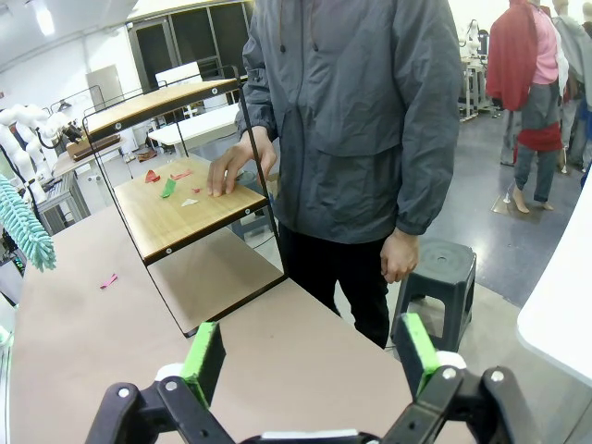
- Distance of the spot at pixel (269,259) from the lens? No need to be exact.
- roughly 86 in
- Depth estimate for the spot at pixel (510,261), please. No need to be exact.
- roughly 61 in
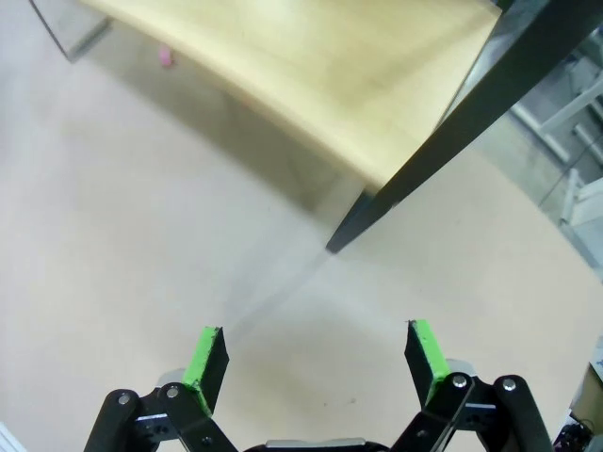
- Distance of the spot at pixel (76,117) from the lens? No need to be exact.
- roughly 12 in
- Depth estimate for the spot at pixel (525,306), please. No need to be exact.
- roughly 13 in
